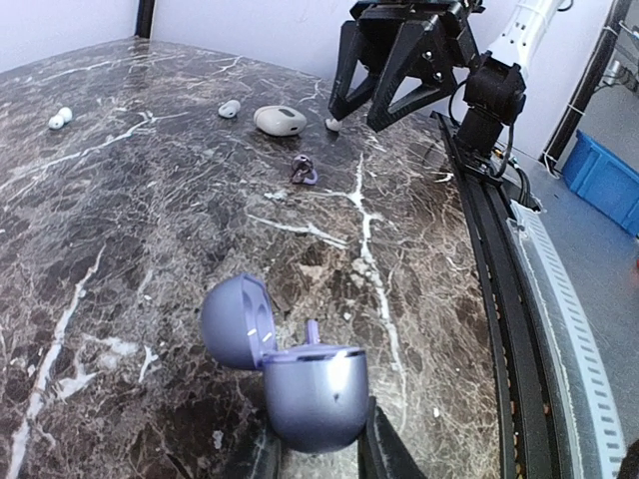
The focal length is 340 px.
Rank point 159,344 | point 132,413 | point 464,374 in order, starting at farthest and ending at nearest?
1. point 464,374
2. point 159,344
3. point 132,413

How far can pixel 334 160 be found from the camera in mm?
332

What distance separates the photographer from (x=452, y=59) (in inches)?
8.38

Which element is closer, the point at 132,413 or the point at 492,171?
the point at 132,413

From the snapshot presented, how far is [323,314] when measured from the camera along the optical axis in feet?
0.595

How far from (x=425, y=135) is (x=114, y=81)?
0.465 metres

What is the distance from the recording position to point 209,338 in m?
0.081

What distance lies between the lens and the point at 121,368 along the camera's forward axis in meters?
0.126

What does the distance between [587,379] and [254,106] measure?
1.446ft

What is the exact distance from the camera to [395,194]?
0.312 metres

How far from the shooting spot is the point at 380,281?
213mm

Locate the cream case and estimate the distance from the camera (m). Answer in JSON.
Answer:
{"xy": [280, 121], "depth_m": 0.327}

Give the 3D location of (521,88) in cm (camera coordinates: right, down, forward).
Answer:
(29.3, -21.3, 38.2)

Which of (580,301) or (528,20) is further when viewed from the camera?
(528,20)

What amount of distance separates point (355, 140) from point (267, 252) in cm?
23.6

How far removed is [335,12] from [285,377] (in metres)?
0.717

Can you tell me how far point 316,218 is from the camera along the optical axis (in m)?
0.247

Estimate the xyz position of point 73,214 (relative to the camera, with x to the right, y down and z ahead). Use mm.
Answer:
(-154, -18, 184)
